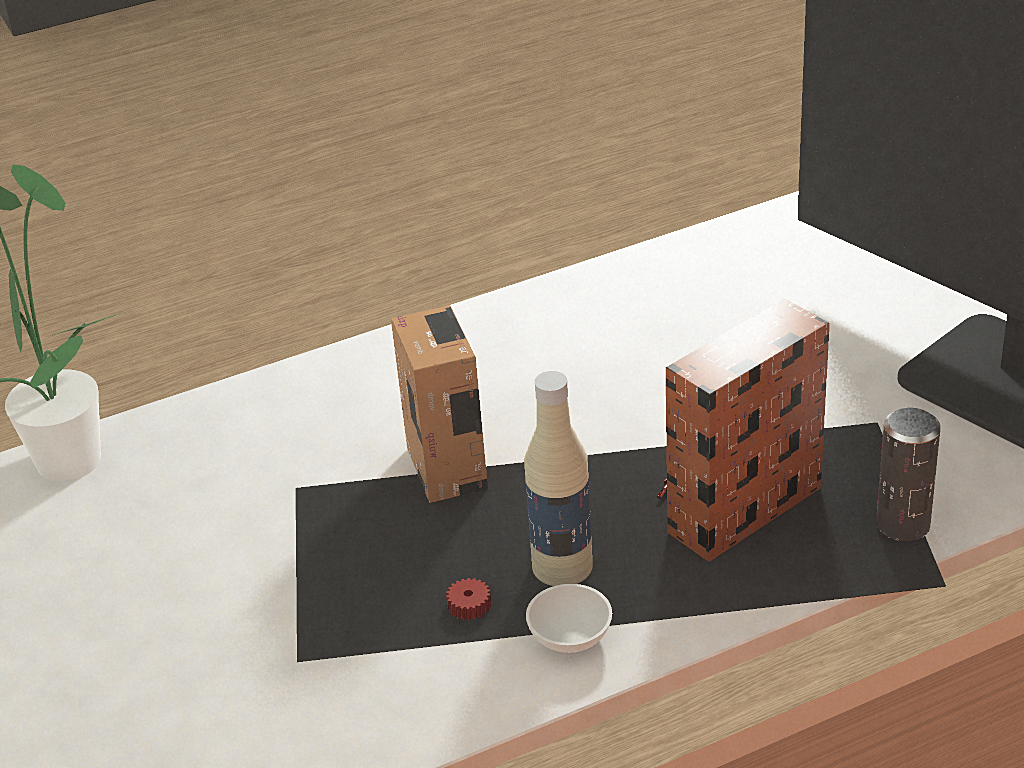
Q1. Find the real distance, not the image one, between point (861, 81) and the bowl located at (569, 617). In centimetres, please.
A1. about 66 centimetres

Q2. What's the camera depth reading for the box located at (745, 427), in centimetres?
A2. about 173 centimetres

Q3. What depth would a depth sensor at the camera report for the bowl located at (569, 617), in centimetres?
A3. about 174 centimetres

